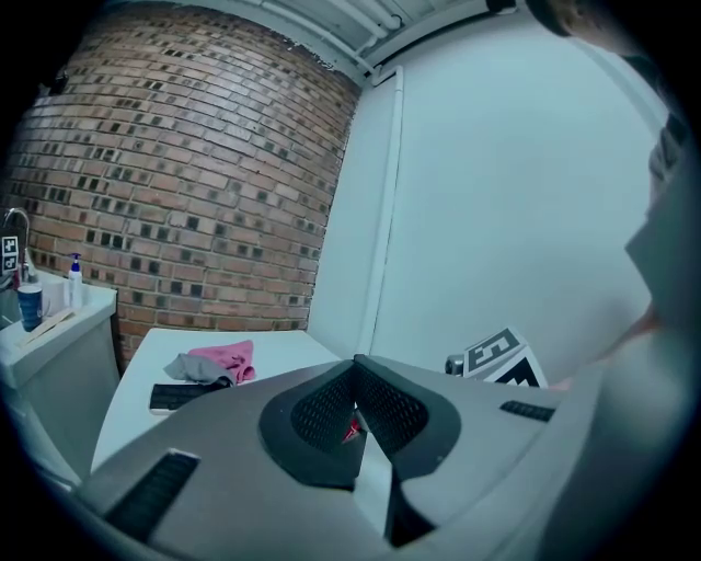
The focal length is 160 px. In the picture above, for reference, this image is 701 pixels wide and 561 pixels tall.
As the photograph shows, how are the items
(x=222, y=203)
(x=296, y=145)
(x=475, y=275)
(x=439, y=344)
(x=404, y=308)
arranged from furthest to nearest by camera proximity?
(x=296, y=145)
(x=222, y=203)
(x=404, y=308)
(x=439, y=344)
(x=475, y=275)

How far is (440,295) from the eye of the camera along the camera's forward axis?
0.391 m

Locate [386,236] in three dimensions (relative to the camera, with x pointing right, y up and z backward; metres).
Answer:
(0.112, 0.146, -0.524)

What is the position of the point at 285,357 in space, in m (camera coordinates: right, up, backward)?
(-0.213, -0.248, -0.482)

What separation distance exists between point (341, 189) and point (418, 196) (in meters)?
0.483

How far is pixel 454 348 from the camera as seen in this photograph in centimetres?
34.5

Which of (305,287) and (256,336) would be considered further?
(305,287)

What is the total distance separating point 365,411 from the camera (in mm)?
89

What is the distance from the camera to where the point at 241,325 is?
0.618 metres

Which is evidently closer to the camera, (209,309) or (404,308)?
(404,308)

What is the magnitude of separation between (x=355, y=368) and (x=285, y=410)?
0.178 feet

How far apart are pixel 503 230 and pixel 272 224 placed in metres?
0.800

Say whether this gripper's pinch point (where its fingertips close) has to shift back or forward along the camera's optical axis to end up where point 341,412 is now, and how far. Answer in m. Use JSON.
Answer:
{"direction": "back", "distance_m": 0.026}

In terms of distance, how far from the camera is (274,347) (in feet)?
1.727

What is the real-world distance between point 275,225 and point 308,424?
75.6 centimetres

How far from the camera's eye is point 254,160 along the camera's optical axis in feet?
1.835

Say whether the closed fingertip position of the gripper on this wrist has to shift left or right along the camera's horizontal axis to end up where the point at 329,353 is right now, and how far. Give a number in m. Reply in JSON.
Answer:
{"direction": "left", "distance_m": 0.092}

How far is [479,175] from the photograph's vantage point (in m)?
0.340

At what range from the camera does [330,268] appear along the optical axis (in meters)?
0.753

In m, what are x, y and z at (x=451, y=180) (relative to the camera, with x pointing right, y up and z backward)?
(0.293, 0.295, -0.397)

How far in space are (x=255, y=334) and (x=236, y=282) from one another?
227mm

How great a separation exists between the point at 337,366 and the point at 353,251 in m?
0.588

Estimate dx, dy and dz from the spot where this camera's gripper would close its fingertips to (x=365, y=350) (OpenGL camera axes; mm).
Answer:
(35, -168, -393)

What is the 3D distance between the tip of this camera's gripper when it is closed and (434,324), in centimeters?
35.2

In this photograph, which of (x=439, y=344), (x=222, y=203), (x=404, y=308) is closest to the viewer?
(x=439, y=344)

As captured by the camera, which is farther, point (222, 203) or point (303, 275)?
point (303, 275)

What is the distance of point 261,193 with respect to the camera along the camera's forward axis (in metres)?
0.608
